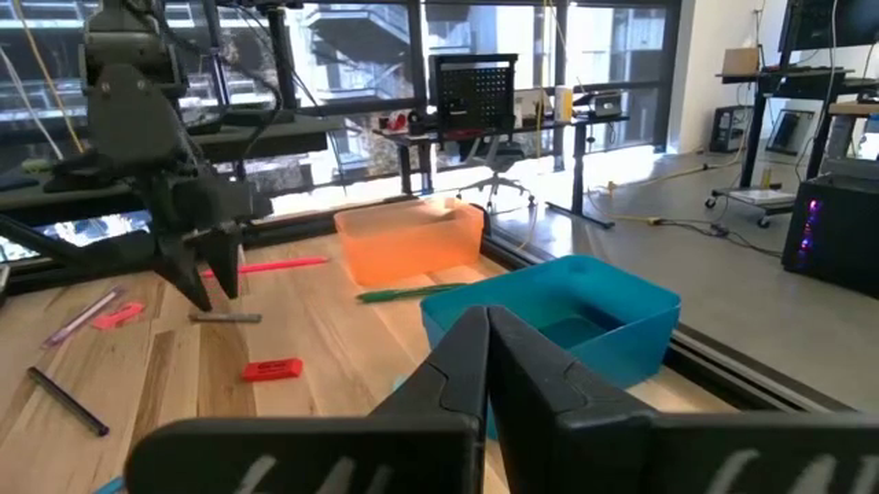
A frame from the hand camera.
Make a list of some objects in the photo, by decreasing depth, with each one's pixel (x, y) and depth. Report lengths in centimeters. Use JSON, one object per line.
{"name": "black computer tower", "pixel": [729, 124], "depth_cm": 473.8}
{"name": "office chair", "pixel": [499, 158], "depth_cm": 376.7}
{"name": "black computer tower", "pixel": [832, 238], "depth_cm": 219.6}
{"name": "orange plastic bin", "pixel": [383, 243], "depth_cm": 54.5}
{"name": "green pen", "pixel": [372, 297], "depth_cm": 51.4}
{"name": "red eraser", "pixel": [111, 320], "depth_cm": 49.9}
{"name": "teal plastic bin", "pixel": [620, 324], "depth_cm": 40.7}
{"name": "black marker", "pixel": [41, 379], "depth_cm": 39.7}
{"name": "red eraser", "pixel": [260, 371], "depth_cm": 39.2}

